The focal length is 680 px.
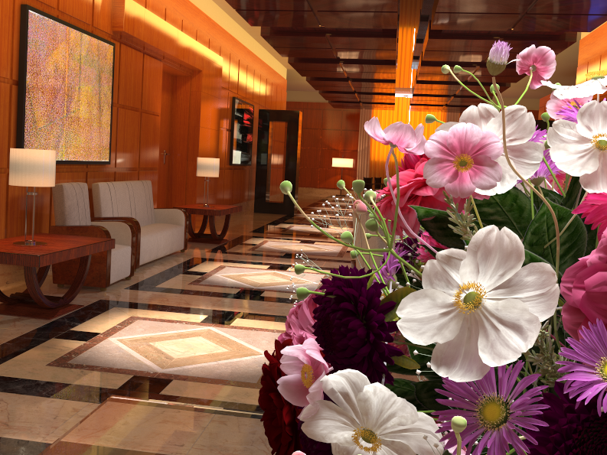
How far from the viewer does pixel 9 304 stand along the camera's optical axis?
5.26m

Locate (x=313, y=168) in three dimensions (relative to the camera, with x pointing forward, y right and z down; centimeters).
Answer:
(2770, 40, -242)

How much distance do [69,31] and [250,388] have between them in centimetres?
466

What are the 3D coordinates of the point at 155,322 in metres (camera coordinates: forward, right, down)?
(5.18, -1.13, 0.72)

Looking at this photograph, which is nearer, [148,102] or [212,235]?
[148,102]

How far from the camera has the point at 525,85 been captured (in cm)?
2238

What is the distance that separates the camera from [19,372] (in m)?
3.84

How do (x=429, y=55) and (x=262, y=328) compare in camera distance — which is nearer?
(x=262, y=328)

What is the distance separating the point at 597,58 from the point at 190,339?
10337 mm

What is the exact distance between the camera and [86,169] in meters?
7.63

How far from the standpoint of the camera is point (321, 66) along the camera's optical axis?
45.5 feet

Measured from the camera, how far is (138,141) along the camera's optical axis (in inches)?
357

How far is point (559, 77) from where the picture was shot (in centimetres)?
2026

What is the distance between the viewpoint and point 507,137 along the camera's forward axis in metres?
0.53

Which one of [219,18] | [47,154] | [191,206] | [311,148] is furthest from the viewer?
[311,148]

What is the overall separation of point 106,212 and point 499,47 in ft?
24.1

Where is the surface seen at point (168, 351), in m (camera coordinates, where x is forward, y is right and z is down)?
(4.44, -0.88, 0.81)

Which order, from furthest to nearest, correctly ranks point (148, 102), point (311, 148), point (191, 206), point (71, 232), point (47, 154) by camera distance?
point (311, 148) > point (191, 206) > point (148, 102) > point (71, 232) > point (47, 154)

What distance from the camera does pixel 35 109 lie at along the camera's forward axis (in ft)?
20.6

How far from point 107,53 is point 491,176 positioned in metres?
7.96

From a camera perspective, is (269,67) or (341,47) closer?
(341,47)

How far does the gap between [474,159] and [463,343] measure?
0.13 m

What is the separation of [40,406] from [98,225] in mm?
2974
